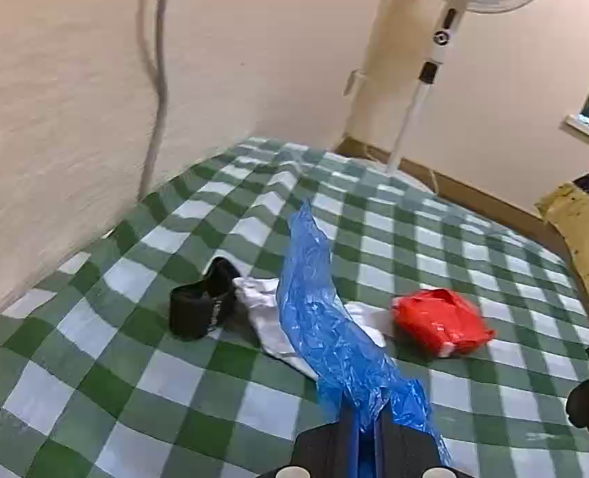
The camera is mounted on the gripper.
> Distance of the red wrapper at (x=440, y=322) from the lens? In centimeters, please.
29.2
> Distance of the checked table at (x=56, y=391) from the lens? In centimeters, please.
18.4
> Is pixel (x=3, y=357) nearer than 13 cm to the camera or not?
Nope.
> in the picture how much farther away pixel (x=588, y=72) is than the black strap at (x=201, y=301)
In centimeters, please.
92.8
